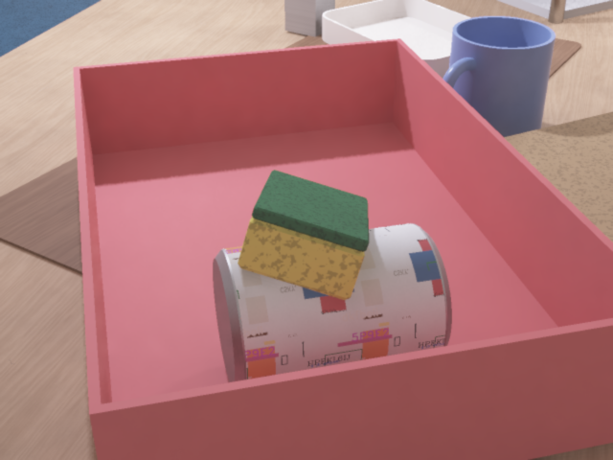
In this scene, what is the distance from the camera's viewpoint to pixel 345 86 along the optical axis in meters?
0.70

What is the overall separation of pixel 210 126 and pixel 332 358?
0.33 meters

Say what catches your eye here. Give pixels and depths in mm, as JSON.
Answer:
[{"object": "sponge", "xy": [306, 235], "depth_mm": 396}, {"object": "can", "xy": [328, 325], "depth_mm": 403}]

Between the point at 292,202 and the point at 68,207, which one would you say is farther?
the point at 68,207

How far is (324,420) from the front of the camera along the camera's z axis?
14.07 inches

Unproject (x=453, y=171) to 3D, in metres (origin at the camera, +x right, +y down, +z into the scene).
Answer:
(0.105, -0.042, 0.607)

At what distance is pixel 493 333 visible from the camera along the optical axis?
48.1cm

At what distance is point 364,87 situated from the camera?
702 millimetres

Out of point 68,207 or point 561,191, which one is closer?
point 561,191

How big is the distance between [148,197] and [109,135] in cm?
8.5

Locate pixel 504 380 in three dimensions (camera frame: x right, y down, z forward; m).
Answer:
(0.087, 0.066, 0.372)

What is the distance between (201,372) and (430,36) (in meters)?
0.57

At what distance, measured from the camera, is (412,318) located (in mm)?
413

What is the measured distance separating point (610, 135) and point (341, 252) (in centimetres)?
33.3

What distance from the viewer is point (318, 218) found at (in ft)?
1.33

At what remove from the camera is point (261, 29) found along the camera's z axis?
95.3 centimetres

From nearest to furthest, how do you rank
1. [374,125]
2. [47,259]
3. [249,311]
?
1. [249,311]
2. [47,259]
3. [374,125]

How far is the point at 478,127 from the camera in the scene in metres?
0.56
